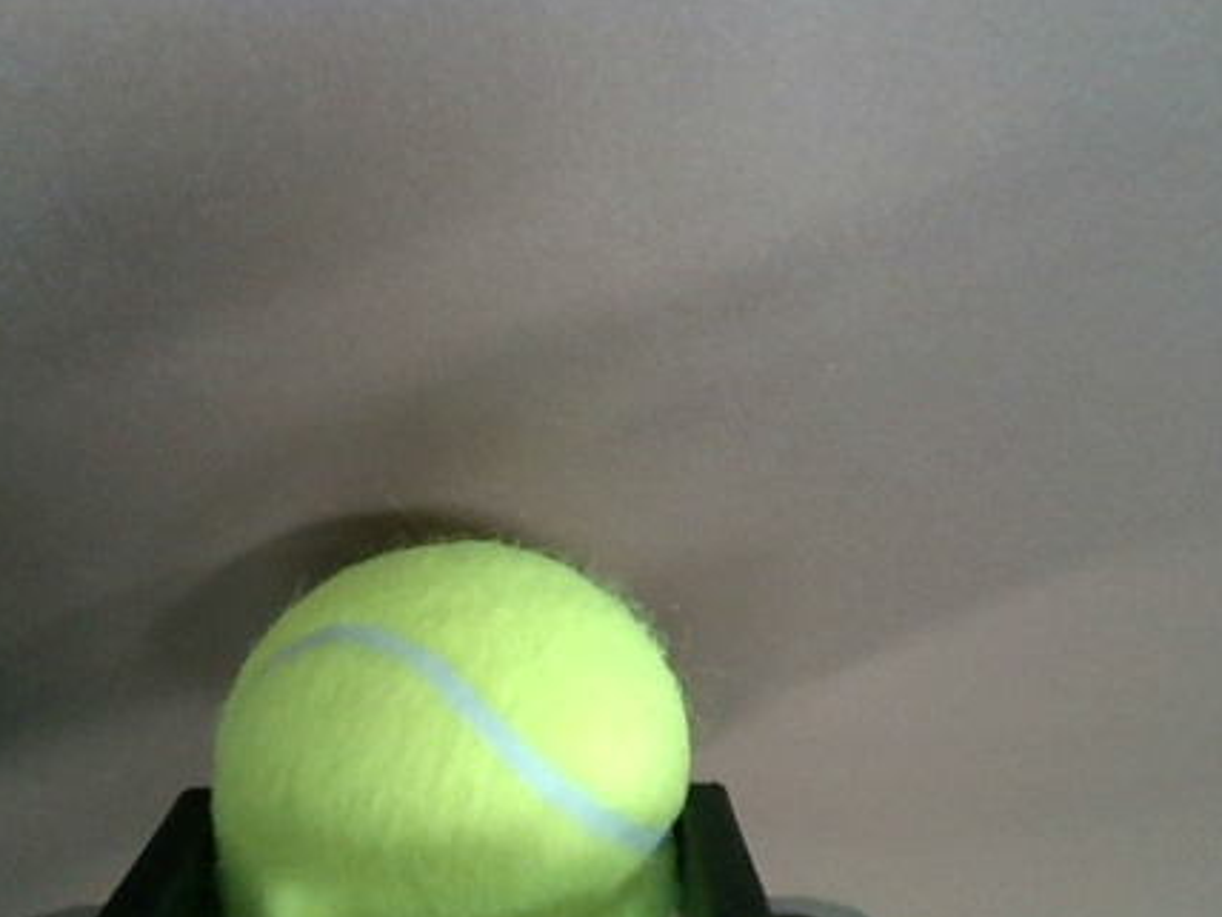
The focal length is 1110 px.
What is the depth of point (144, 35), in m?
0.136
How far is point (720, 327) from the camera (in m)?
0.162
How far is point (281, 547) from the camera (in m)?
0.169
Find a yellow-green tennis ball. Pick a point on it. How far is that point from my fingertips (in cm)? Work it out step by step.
Where the fingertips would meet: pixel (453, 832), depth ~ 16.4 cm
Yellow-green tennis ball: pixel (452, 738), depth ~ 12.9 cm
Forward = object depth - fingertip depth = 12.9 - 16.4 = -3.5 cm
Right of the fingertips ~ 0.2 cm
Down from the fingertips ~ -2.4 cm
Straight-line distance = sqrt(forward**2 + right**2 + down**2) = sqrt((-3.5)**2 + 0.2**2 + (-2.4)**2) = 4.2 cm
